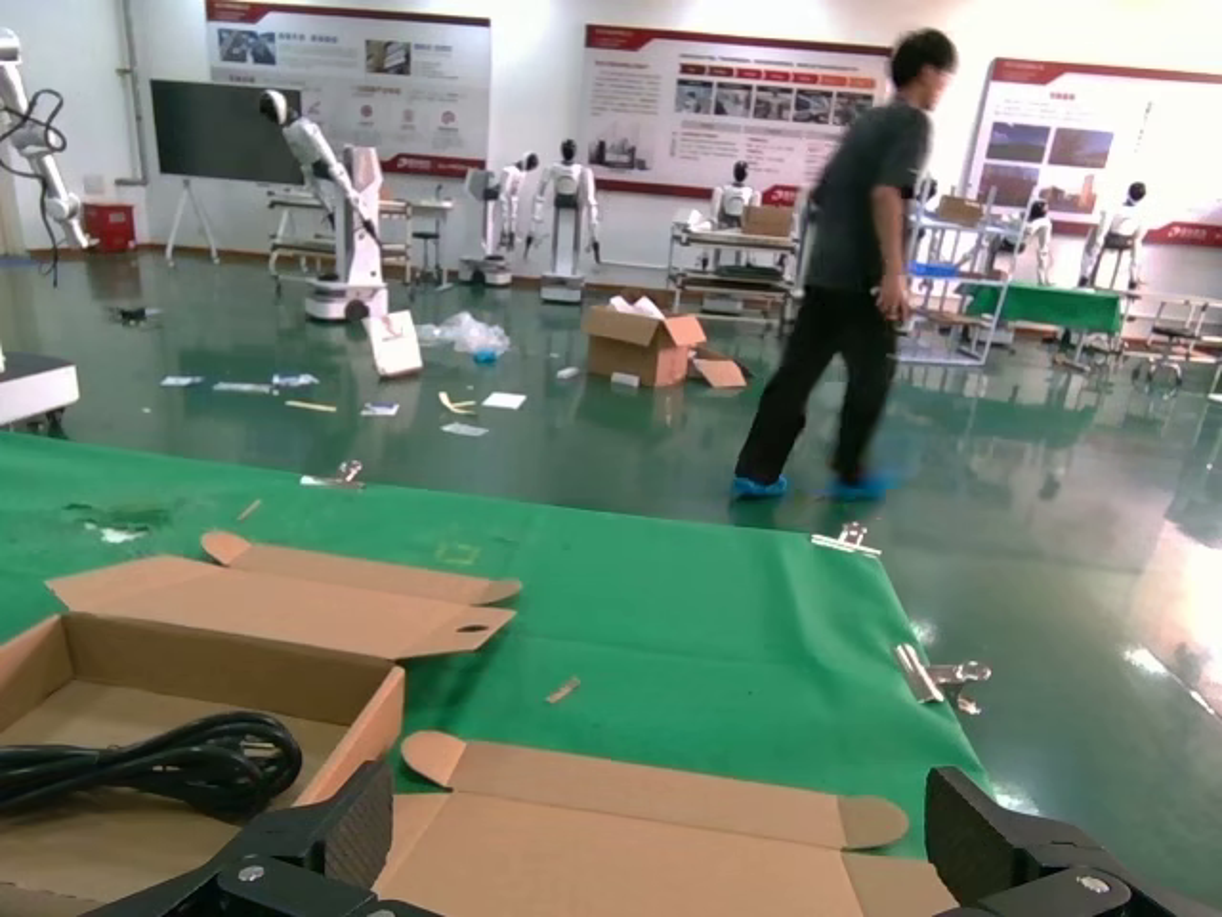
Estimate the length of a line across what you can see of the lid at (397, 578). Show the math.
True size ≈ 29.6 cm
Opposite edges: (203, 546), (512, 597)
Size in the image = √((512 − 203)² + (597 − 546)²) = 313 px
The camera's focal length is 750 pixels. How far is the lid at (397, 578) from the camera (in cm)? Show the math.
Distance = focal length × true size ÷ size in the image = 750 × 29.6 ÷ 313 = 70.9 cm
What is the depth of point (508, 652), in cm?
59.8
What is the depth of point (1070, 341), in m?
6.19
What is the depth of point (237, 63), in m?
6.08
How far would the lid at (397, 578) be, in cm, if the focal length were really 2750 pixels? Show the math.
Distance = focal length × true size ÷ size in the image = 2750 × 29.6 ÷ 313 = 260.1 cm
